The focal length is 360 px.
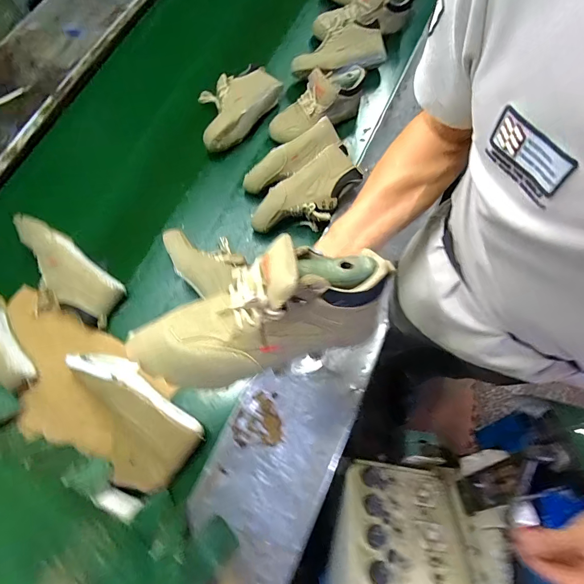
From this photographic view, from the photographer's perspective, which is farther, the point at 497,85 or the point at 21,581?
the point at 21,581

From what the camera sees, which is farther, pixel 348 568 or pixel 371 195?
pixel 348 568

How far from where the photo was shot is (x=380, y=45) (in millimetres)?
992

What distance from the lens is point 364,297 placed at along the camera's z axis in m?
0.390

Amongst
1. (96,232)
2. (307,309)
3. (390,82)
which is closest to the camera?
(307,309)

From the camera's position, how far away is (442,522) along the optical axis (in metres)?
0.735

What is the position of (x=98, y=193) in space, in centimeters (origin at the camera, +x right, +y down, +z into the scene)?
(-63.7, -32.3, 117.8)

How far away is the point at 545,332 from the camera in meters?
0.360

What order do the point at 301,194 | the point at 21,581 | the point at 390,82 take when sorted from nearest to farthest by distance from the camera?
the point at 21,581
the point at 301,194
the point at 390,82

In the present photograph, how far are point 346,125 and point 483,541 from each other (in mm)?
1006

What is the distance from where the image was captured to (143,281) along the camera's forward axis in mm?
861

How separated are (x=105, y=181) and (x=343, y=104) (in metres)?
0.797

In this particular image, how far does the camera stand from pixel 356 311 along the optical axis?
400 mm

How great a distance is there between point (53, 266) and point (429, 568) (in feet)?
3.121

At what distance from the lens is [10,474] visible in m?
0.601

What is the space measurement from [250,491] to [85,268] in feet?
1.909

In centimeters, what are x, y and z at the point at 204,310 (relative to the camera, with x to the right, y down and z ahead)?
(-10.3, 2.2, 42.2)

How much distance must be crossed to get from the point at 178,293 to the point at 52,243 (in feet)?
0.934

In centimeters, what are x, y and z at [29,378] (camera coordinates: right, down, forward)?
(-55.3, 18.2, 75.4)

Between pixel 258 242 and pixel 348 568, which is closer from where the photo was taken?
pixel 348 568

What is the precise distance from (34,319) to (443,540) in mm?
978

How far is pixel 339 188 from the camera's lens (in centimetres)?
82.3

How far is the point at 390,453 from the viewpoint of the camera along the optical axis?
1355 mm
